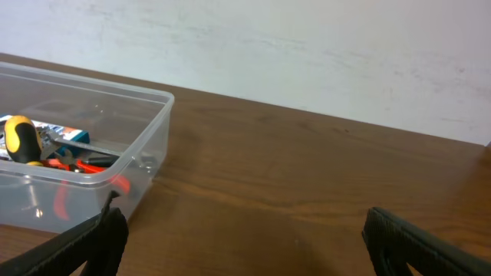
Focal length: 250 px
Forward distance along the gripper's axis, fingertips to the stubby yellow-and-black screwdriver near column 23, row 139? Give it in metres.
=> 0.169
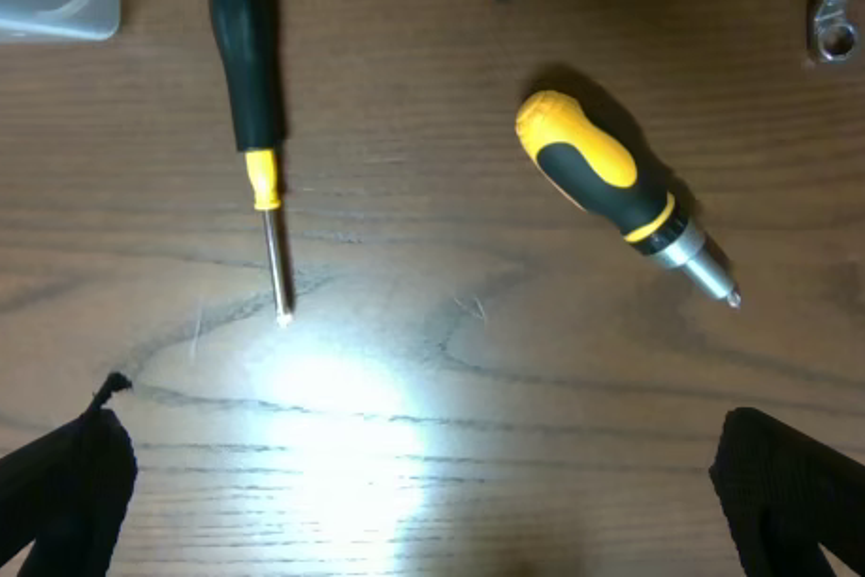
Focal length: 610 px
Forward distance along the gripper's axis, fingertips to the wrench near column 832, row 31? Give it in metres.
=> 0.171
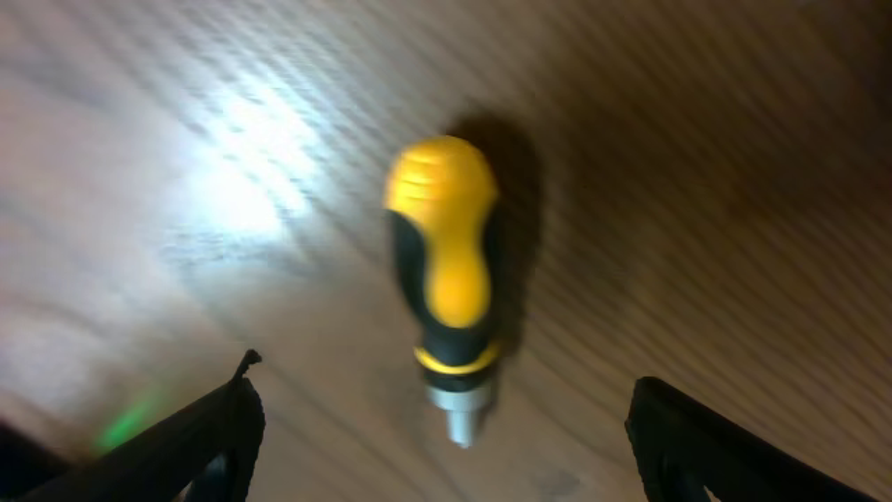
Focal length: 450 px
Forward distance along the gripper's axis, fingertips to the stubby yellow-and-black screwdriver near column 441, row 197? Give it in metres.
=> 0.030
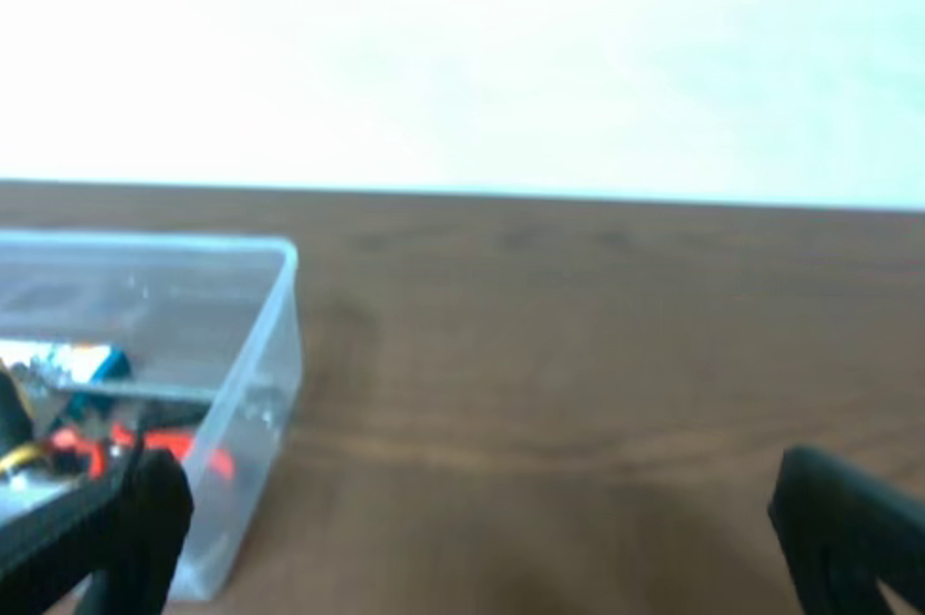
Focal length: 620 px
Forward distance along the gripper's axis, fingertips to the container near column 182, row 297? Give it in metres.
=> 0.277
